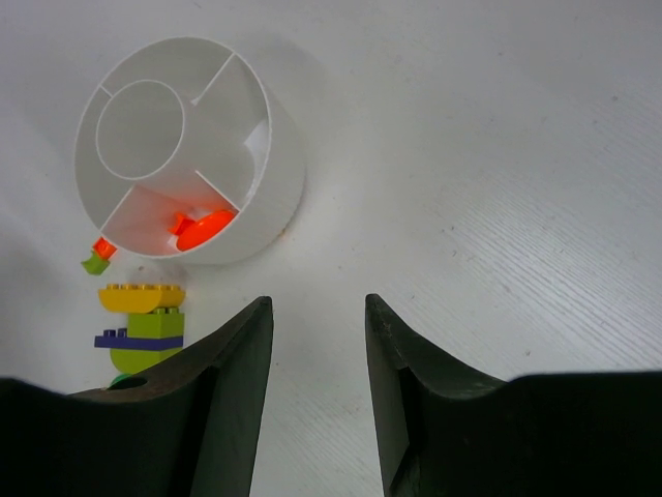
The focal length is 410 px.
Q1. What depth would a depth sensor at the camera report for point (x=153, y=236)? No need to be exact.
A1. Approximately 30 centimetres

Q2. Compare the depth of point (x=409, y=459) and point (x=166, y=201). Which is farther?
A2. Point (x=166, y=201)

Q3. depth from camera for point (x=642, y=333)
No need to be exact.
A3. Approximately 26 centimetres

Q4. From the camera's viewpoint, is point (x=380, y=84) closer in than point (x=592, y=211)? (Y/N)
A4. N

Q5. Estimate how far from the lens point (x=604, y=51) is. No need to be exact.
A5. Approximately 29 centimetres

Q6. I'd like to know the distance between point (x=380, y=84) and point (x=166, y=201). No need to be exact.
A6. Approximately 19 centimetres

